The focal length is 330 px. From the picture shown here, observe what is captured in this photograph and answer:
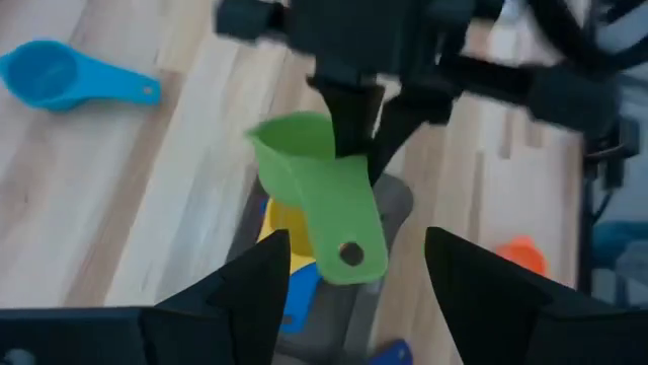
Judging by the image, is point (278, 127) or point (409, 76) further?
point (278, 127)

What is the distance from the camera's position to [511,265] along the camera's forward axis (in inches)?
3.03

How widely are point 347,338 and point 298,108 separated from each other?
255 mm

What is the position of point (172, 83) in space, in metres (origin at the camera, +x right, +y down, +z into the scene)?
(-0.173, -0.114, 0.365)

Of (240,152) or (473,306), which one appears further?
(240,152)

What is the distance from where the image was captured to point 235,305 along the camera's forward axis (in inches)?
2.37

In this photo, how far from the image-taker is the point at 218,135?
36.1 centimetres

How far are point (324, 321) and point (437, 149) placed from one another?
0.774 ft

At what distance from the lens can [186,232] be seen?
13.20 inches

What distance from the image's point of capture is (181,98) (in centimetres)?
36.3

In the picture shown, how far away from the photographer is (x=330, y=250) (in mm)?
132

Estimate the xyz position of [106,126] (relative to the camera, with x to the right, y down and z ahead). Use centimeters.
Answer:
(-23.4, -6.3, 34.5)

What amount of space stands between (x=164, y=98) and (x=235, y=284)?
1.161 ft

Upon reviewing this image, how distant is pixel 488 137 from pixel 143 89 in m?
0.400

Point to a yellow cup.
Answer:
(303, 241)

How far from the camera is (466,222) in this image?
38.1 cm

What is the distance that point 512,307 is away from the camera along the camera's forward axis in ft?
0.209

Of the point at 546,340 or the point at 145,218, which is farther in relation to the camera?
the point at 145,218

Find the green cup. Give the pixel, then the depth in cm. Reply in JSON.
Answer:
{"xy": [316, 207], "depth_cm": 14.3}
